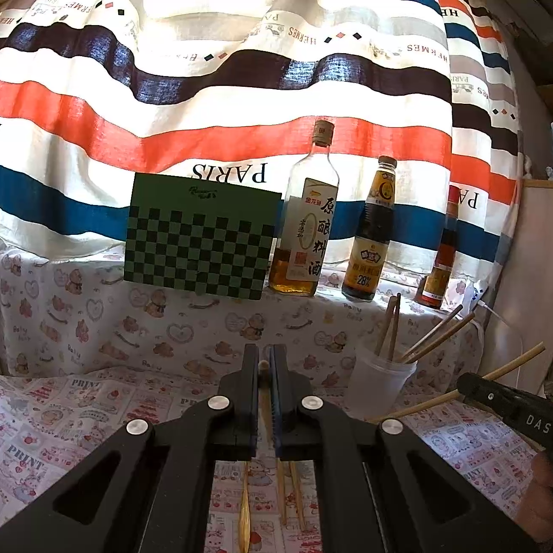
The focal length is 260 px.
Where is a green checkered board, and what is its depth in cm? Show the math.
Position in the image: (198, 243)
Opposite edges: (190, 291), (209, 180)
Apparent size = √((209 − 190)² + (291 − 180)²) = 113 px
Actual size ≈ 13.1 cm
Depth = focal length × actual size / apparent size = 260 × 13.1 / 113 = 30.1 cm
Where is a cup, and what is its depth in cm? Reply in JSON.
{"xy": [383, 383], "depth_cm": 30.7}
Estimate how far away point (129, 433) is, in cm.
6.1
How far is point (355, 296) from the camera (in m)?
0.409
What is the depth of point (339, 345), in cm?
37.8
